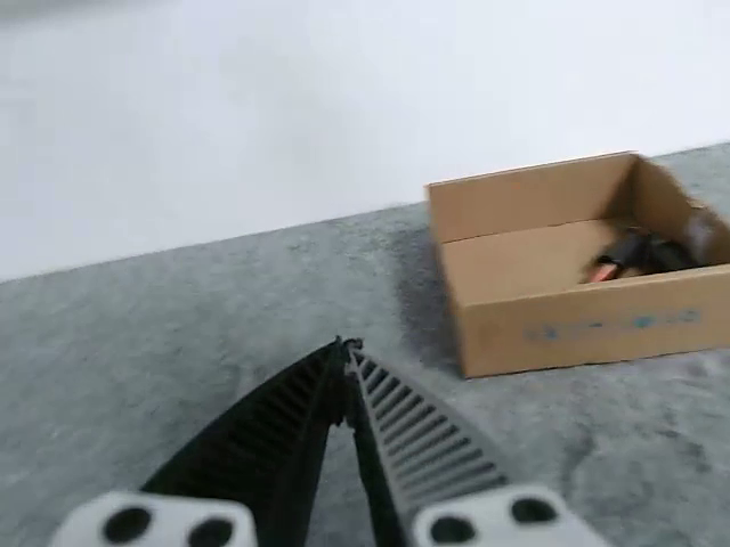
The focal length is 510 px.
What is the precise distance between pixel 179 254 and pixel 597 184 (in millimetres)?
355

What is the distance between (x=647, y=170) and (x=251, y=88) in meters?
0.303

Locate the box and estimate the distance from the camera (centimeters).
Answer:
(570,325), 26.0 centimeters

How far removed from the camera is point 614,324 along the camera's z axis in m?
0.259

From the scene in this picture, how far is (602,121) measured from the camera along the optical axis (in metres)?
0.448

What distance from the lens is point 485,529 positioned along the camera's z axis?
7.1cm

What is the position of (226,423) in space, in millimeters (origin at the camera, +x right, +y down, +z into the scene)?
(-27, 29, 99)

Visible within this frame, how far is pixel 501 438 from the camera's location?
0.816 feet

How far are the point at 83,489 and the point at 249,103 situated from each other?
301 millimetres

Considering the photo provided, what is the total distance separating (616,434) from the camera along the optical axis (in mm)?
239

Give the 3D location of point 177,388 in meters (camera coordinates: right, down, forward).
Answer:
(-0.117, 0.070, 0.319)

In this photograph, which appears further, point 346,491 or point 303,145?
point 303,145

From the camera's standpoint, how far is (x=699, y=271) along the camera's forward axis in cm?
24.6

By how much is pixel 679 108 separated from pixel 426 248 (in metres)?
0.258

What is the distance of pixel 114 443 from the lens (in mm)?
290

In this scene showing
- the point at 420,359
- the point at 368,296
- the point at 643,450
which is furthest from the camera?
the point at 368,296

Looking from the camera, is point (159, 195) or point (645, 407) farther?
point (159, 195)

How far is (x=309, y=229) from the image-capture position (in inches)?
18.39
